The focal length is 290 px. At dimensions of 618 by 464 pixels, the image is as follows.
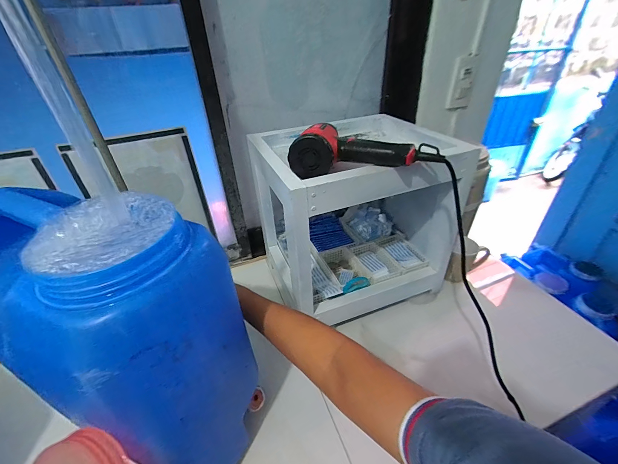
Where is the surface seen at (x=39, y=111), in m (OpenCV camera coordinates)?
(-0.576, -0.258, 0.623)

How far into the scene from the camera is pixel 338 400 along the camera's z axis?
0.333 metres

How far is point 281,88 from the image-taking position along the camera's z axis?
2.274 feet

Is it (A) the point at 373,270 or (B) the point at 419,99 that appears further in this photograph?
(B) the point at 419,99

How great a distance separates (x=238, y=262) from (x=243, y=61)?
50.1 cm

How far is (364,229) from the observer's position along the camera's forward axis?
0.796 m

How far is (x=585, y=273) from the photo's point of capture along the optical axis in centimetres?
143.9

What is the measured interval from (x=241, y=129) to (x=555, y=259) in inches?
67.20

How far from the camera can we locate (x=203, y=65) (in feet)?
1.841

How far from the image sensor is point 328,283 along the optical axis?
63.9 cm

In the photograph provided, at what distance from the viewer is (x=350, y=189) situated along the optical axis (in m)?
0.453

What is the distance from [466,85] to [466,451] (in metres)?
0.821

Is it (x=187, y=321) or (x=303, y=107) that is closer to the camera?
(x=187, y=321)

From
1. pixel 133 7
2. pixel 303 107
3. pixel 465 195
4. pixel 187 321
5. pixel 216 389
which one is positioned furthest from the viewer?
pixel 133 7

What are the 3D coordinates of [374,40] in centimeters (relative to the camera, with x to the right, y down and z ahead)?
(15.8, -46.0, 69.9)

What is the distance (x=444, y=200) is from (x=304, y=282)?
0.325m

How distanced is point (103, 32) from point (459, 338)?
6.823 feet

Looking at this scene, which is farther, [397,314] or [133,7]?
[133,7]

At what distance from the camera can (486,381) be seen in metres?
0.545

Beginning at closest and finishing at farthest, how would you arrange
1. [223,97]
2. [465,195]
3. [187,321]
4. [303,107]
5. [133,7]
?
1. [187,321]
2. [465,195]
3. [223,97]
4. [303,107]
5. [133,7]

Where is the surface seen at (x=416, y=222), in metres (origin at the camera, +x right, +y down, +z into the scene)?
(0.257, -0.022, 0.699)

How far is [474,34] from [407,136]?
348 mm

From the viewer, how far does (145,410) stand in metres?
0.295
